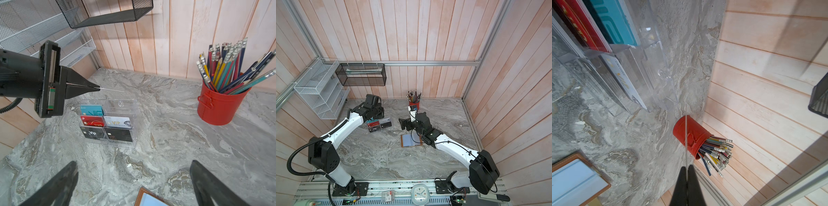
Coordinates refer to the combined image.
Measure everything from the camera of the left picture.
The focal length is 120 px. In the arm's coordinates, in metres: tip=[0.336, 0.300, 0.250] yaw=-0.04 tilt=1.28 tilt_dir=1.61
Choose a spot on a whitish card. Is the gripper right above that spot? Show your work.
Whitish card: pixel (117, 123)
Spot straight below the gripper: (160, 205)
Error right in the image ≈ -0.096 m
Error up in the image ≈ 0.183 m
Image right, in the arm's axes = (cos(yaw), sin(yaw)) = (cos(-0.04), sin(-0.04)) = (0.999, -0.040)
Image up, in the arm's axes = (-sin(yaw), cos(yaw)) = (0.040, 0.999)
Move = error right * image right + error up * image up = -0.096 * (0.999, -0.040) + 0.183 * (0.040, 0.999) = (-0.089, 0.187) m
Target = tip + move = (0.336, 0.300) + (-0.089, 0.187) = (0.247, 0.487) m
Length of the move = sqrt((-0.089)^2 + 0.187^2) = 0.207 m
Lined up (within 0.02 m)? 0.207 >= 0.02, so no
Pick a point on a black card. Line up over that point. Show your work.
Black card: pixel (119, 136)
Spot straight below the gripper: (160, 205)
Error right in the image ≈ -0.099 m
Error up in the image ≈ 0.158 m
Image right, in the arm's axes = (cos(yaw), sin(yaw)) = (cos(-0.04), sin(-0.04)) = (0.999, -0.040)
Image up, in the arm's axes = (-sin(yaw), cos(yaw)) = (0.040, 0.999)
Move = error right * image right + error up * image up = -0.099 * (0.999, -0.040) + 0.158 * (0.040, 0.999) = (-0.093, 0.162) m
Target = tip + move = (0.336, 0.300) + (-0.093, 0.162) = (0.243, 0.462) m
Length of the move = sqrt((-0.093)^2 + 0.162^2) = 0.187 m
Lined up already (within 0.02 m)? 0.187 >= 0.02, so no
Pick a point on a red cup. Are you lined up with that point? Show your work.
Red cup: pixel (220, 109)
Spot straight below the gripper: (160, 205)
Error right in the image ≈ 0.184 m
Error up in the image ≈ 0.158 m
Image right, in the arm's axes = (cos(yaw), sin(yaw)) = (cos(-0.04), sin(-0.04)) = (0.999, -0.040)
Image up, in the arm's axes = (-sin(yaw), cos(yaw)) = (0.040, 0.999)
Move = error right * image right + error up * image up = 0.184 * (0.999, -0.040) + 0.158 * (0.040, 0.999) = (0.190, 0.150) m
Target = tip + move = (0.336, 0.300) + (0.190, 0.150) = (0.526, 0.450) m
Length of the move = sqrt(0.190^2 + 0.150^2) = 0.242 m
Lined up (within 0.02 m)? 0.242 >= 0.02, so no
